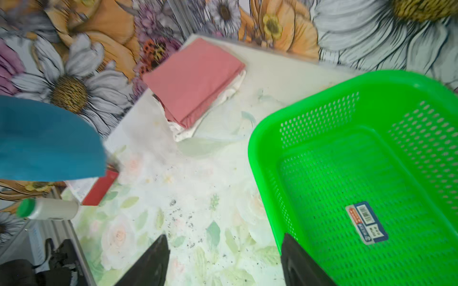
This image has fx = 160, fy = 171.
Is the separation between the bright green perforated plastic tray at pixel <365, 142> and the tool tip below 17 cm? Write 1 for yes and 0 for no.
0
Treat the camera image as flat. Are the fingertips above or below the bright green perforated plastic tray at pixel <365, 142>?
below
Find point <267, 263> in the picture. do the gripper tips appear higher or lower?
higher
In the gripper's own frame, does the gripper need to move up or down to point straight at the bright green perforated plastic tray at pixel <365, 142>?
down
